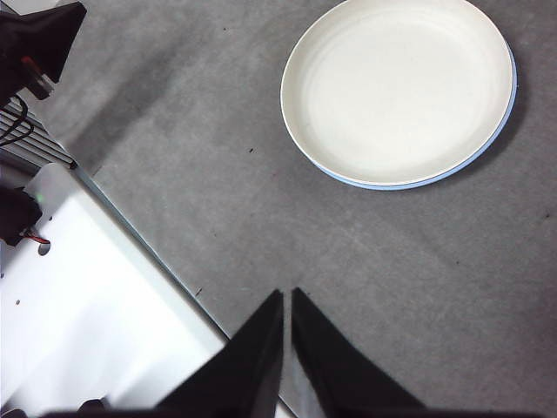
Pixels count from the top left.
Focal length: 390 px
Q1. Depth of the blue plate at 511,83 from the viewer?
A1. In camera coordinates, the blue plate at 511,83 has a depth of 32.3 centimeters.

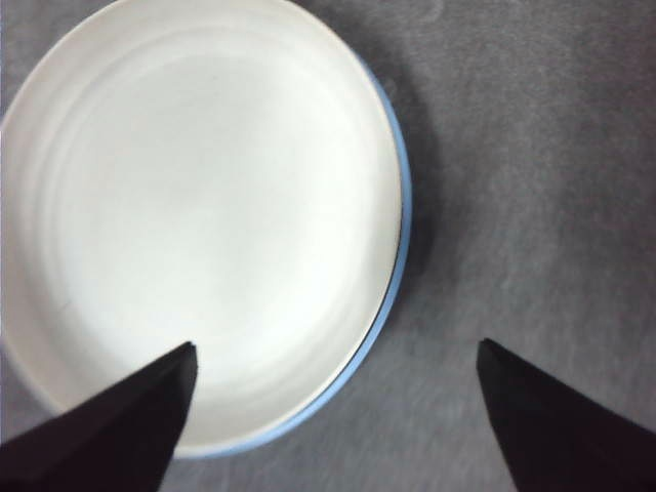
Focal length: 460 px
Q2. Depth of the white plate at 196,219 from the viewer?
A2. In camera coordinates, the white plate at 196,219 has a depth of 23.2 centimeters.

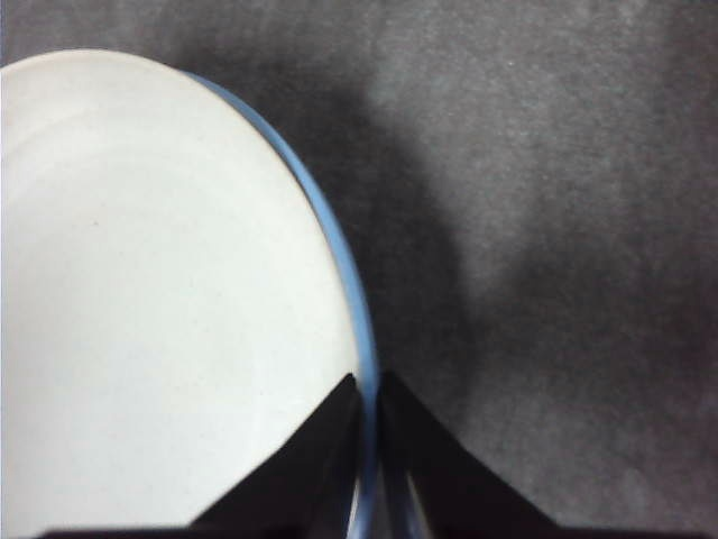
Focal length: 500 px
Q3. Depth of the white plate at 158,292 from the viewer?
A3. In camera coordinates, the white plate at 158,292 has a depth of 16.8 centimeters.

